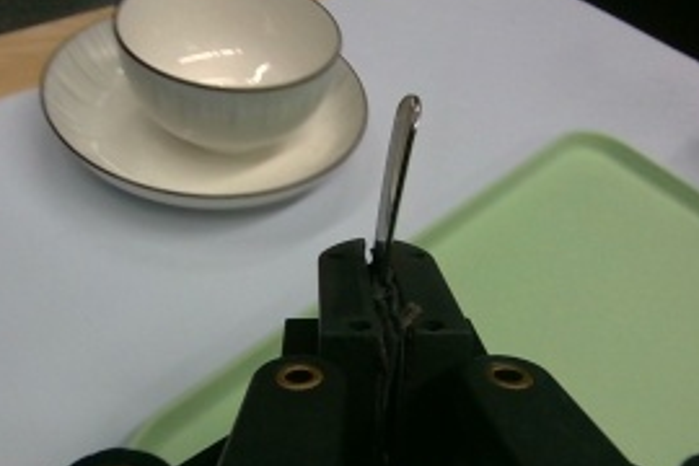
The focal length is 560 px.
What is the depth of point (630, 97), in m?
0.452
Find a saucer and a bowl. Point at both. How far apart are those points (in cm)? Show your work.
Saucer: pixel (182, 174), depth ≈ 31.1 cm
Bowl: pixel (229, 40), depth ≈ 32.9 cm
Difference in the image plane ≈ 8.5 cm
Depth difference = 32.9 − 31.1 = 1.8 cm
Distance = √(difference in the image plane² + depth difference²) = √(8.5² + 1.8²) = 8.7 cm
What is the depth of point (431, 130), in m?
0.380
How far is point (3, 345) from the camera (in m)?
0.239
